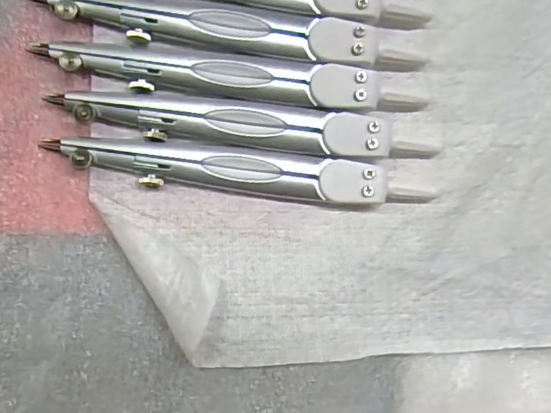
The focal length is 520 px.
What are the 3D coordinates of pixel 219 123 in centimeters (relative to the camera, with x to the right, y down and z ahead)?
(-1.9, -2.8, 17.4)

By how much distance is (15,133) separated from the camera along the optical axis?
166mm

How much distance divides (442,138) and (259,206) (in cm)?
7.0

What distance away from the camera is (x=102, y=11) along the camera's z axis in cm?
16.6

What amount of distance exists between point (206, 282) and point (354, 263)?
5.2 cm

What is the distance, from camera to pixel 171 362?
0.536 ft

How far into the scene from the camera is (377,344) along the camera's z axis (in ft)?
0.59

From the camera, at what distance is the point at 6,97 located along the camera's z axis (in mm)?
166

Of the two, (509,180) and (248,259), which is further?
(509,180)

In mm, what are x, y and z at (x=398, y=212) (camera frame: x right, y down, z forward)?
(44, 2, 187)

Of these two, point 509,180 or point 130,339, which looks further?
point 509,180

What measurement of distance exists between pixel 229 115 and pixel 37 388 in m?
0.10

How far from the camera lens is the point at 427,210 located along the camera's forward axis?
188mm

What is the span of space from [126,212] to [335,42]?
0.296ft

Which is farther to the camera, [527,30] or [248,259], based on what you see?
[527,30]

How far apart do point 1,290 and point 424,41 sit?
165 mm

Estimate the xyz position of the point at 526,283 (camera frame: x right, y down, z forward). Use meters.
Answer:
(0.095, 0.029, 0.200)

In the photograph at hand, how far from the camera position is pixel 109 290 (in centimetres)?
16.5

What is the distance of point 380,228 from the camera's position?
0.18m

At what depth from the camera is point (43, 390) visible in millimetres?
154

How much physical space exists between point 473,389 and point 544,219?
0.07 metres
